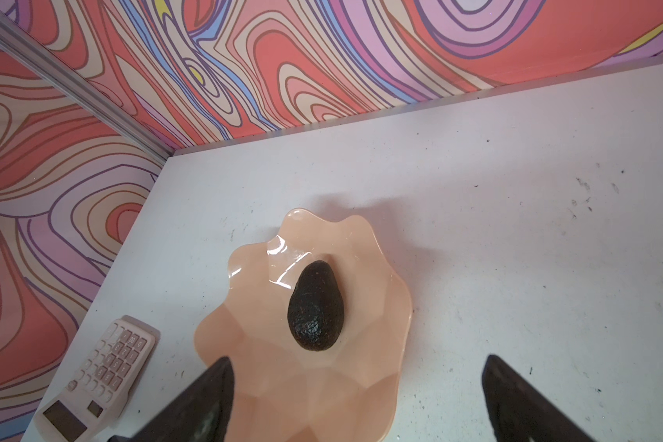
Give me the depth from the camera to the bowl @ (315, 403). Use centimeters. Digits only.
28.0
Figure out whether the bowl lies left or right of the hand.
left
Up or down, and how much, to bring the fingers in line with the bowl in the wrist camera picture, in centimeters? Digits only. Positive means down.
+20.2
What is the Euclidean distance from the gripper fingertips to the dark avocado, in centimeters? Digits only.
19.6
